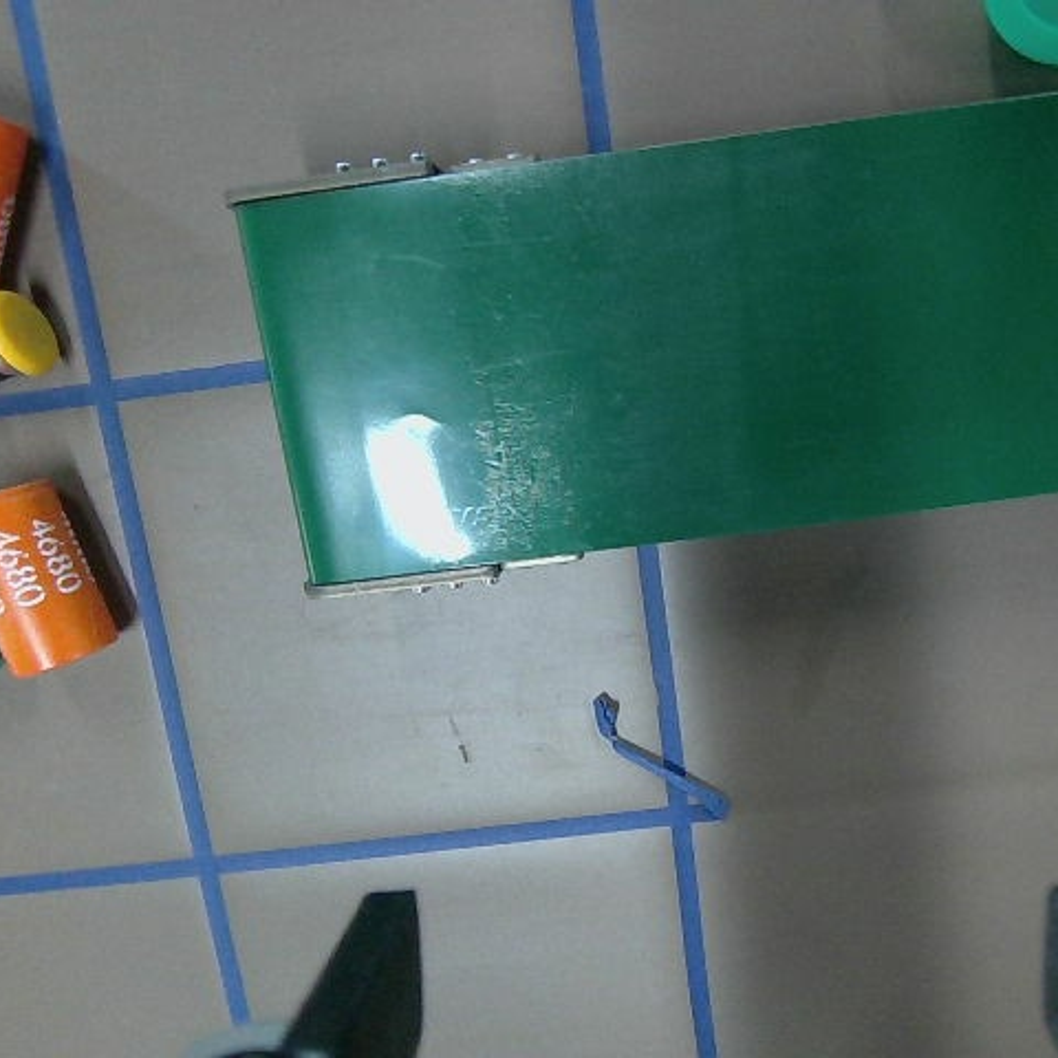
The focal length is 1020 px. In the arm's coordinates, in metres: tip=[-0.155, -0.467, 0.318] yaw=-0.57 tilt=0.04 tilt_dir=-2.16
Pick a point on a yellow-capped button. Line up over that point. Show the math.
Yellow-capped button: pixel (18, 331)
Where the gripper would land: (690, 550)
Error right in the image ≈ -0.290 m
Error up in the image ≈ 0.105 m
Image right, in the arm's axes = (cos(yaw), sin(yaw)) = (cos(-0.57), sin(-0.57)) = (0.842, -0.540)
Image up, in the arm's axes = (-sin(yaw), cos(yaw)) = (0.540, 0.842)
Move = error right × image right + error up × image up = -0.290 × (0.842, -0.540) + 0.105 × (0.540, 0.842) = (-0.187, 0.245) m
Goal = tip + move = (-0.155, -0.467) + (-0.187, 0.245) = (-0.342, -0.222) m
Length of the move = √((-0.187)² + 0.245²) = 0.308 m
Lined up before moving (within 0.02 m)? 0.308 ≥ 0.02, so no
